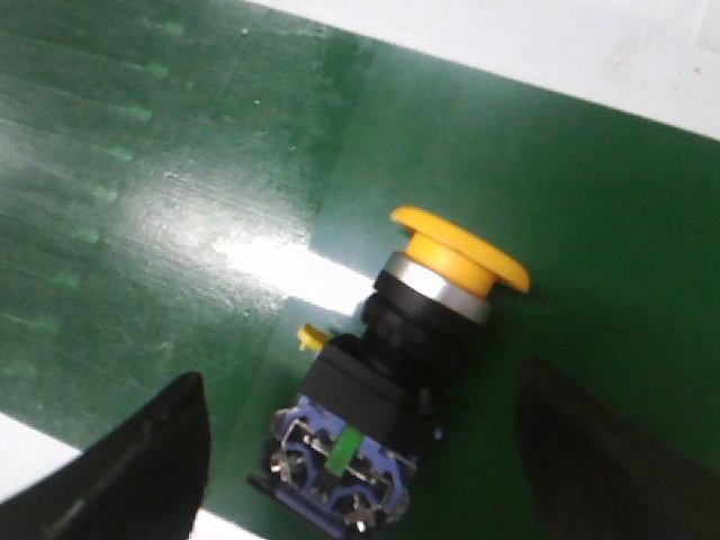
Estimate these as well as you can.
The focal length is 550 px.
Question: Estimate the real-world distance between the spot at x=352, y=304 and the spot at x=109, y=452. Give it in metres.
Answer: 0.090 m

Question: Distance of the spot at x=579, y=159 from camera < 0.1 m?
Answer: no

Question: Checking: how far is the spot at x=664, y=64 from my camera right now in metres?
Answer: 0.167 m

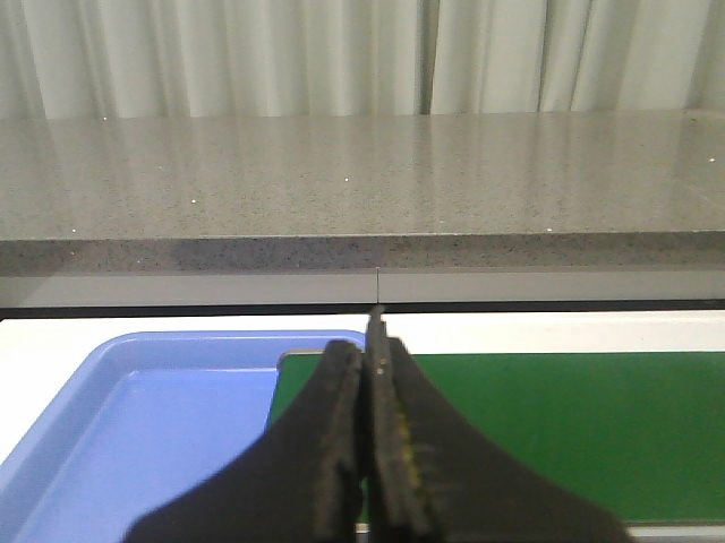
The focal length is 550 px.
Question: Estimate the real-world distance between the spot at x=407, y=213 and the spot at x=401, y=229. Give it in metres.
Answer: 0.048 m

Question: Distance of the spot at x=401, y=229 from camera < 1 m?
Answer: yes

Question: Checking: how far is the spot at x=295, y=60 from my camera right now in metres?
Answer: 1.147 m

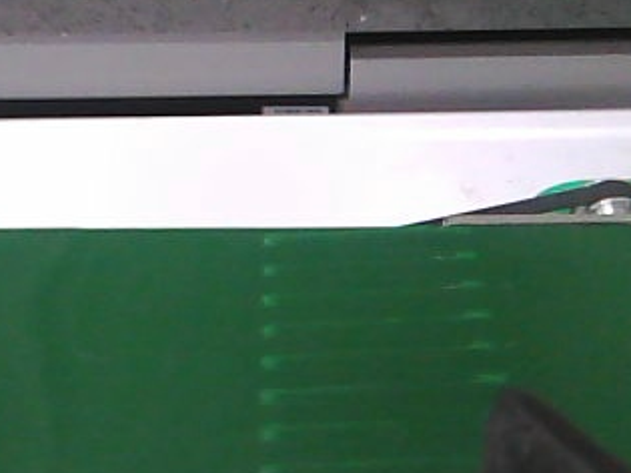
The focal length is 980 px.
Question: Estimate the real-world distance between the spot at x=261, y=257 and the spot at x=173, y=235. Give it in metres.
Answer: 0.037 m

Question: Distance of the spot at x=261, y=257 from camera < 0.8 m?
Answer: yes

Question: Checking: how far is the spot at x=173, y=235 from my camera right now in metres?
Answer: 0.383 m

